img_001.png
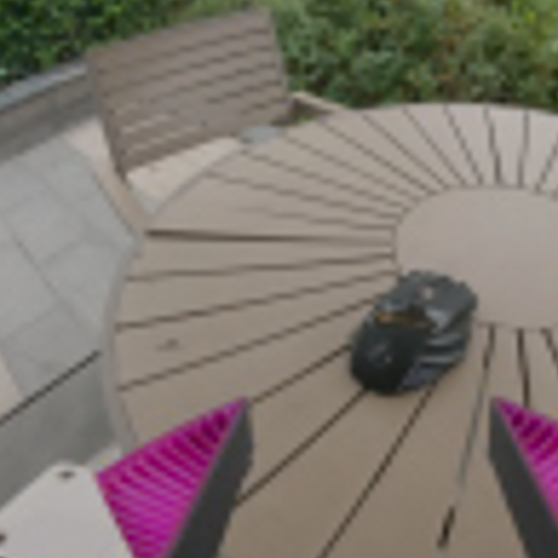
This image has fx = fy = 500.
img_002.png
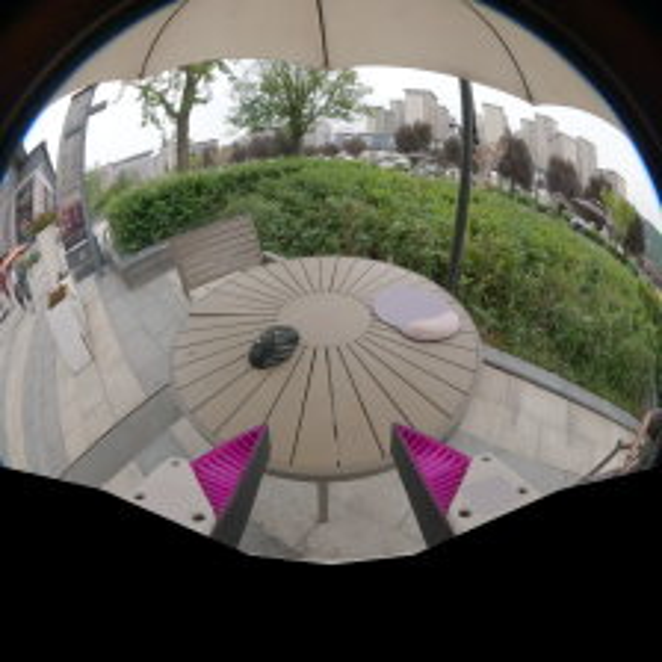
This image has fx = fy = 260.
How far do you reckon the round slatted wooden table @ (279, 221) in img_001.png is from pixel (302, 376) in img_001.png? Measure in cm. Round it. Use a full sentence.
Taking depth into account, the round slatted wooden table @ (279, 221) in img_001.png and pixel (302, 376) in img_001.png are 22 cm apart.
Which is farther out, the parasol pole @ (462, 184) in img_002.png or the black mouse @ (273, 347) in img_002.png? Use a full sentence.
Looking at the parasol pole @ (462, 184) in img_002.png and the black mouse @ (273, 347) in img_002.png, the one further back is the parasol pole.
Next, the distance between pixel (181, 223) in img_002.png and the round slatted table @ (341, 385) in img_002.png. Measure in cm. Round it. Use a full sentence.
The actual distance between pixel (181, 223) in img_002.png and the round slatted table @ (341, 385) in img_002.png is close to 361 cm.
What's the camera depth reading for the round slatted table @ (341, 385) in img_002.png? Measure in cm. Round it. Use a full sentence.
The camera sees the round slatted table @ (341, 385) in img_002.png at a depth of 49 cm.
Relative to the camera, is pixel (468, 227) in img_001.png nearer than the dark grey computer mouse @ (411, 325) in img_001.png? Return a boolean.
false
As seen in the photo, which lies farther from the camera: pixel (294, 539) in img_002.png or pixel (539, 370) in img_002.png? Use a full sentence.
Comparing how far pixel (294, 539) in img_002.png and pixel (539, 370) in img_002.png are from the camera, the farther is pixel (539, 370) in img_002.png.
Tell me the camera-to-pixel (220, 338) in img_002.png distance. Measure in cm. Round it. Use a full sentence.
The distance between the lens and pixel (220, 338) in img_002.png is 60 cm.
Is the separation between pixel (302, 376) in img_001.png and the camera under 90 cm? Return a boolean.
true
